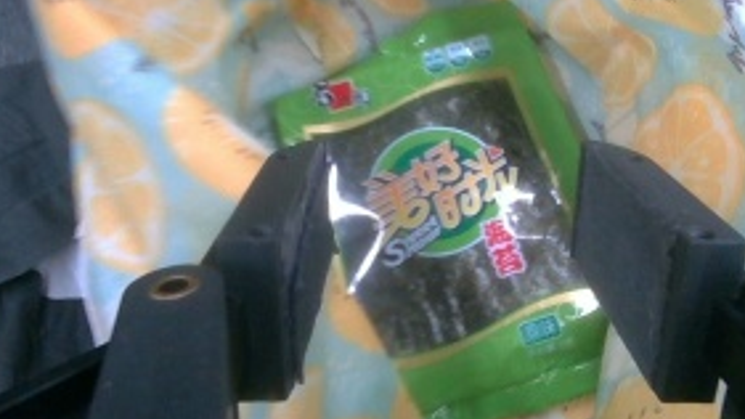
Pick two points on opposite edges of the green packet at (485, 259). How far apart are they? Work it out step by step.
Actual size ≈ 14.4 cm
Edge pixels: (385, 42), (552, 403)
Size in pixels = √((552 - 385)² + (403 - 42)²) = 398 px
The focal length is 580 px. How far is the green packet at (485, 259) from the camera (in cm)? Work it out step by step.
Distance = focal length × actual size / size in pixels = 580 × 14.4 / 398 = 21.0 cm
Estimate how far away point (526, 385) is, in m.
0.179
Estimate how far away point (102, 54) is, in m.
0.159
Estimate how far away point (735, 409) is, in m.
0.067
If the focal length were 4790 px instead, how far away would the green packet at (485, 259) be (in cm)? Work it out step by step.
Distance = focal length × actual size / size in pixels = 4790 × 14.4 / 398 = 173.3 cm
